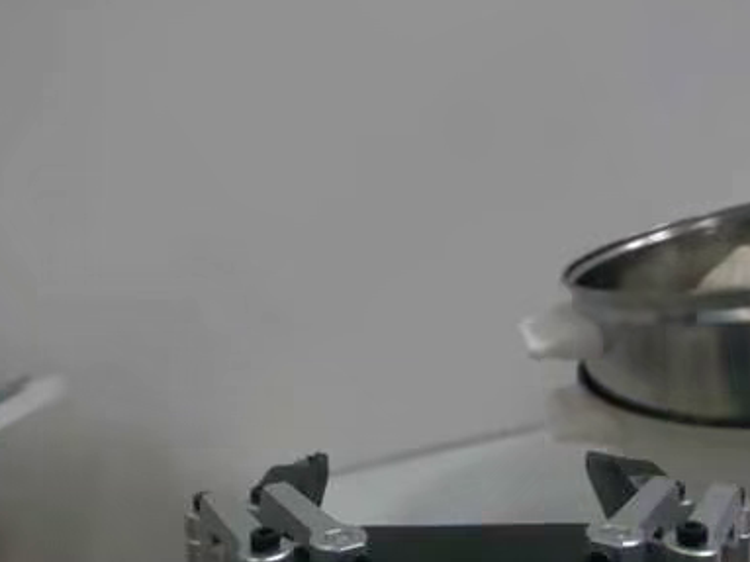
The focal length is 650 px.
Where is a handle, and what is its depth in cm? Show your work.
Position in the image: (561, 333)
Opposite edges: (521, 331), (602, 331)
Size in pixels = 602 - 521 = 81 px
True size ≈ 5.3 cm
Distance = focal length · true size / size in pixels = 650 · 5.3 / 81 = 42.5 cm
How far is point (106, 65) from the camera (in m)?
0.68
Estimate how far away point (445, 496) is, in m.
0.65
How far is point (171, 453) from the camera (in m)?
0.77
